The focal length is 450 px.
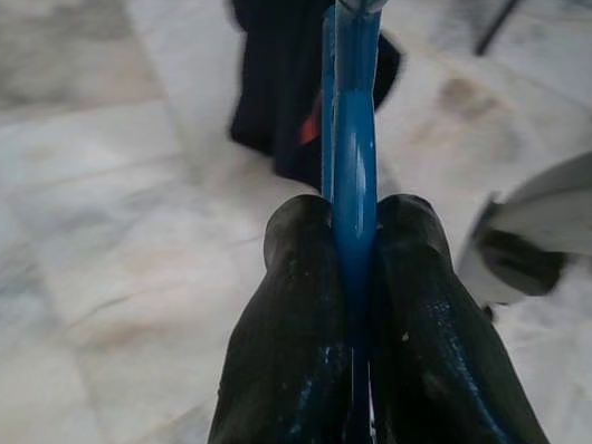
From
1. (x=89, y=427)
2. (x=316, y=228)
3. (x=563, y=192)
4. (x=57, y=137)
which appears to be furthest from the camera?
(x=57, y=137)

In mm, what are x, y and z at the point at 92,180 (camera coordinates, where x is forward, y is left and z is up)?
(741, 333, 69)

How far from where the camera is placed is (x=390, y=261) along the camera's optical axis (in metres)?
0.07

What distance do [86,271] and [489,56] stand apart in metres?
0.83

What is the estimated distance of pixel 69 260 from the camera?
0.69m

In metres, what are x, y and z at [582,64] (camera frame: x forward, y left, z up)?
(0.877, -0.585, 0.322)

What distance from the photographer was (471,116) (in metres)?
0.83

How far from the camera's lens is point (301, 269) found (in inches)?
2.84

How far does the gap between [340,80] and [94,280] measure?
2.237 feet

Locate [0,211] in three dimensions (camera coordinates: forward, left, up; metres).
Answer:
(0.704, 0.456, 0.017)

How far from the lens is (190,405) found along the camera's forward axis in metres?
0.67

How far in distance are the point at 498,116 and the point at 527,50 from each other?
0.558ft

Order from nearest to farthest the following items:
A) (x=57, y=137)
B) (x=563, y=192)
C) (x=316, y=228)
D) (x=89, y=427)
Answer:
(x=316, y=228) → (x=563, y=192) → (x=89, y=427) → (x=57, y=137)

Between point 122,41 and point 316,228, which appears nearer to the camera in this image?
point 316,228

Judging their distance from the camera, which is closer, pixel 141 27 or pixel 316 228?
pixel 316 228

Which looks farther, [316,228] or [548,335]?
[548,335]

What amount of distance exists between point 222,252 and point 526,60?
0.70 metres

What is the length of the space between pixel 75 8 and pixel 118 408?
0.70 meters

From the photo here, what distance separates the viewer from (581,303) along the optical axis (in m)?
0.82

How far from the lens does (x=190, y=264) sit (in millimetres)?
725

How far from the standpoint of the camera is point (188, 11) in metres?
0.83

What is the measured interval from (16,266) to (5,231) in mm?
59

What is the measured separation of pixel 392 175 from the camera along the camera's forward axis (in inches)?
31.18
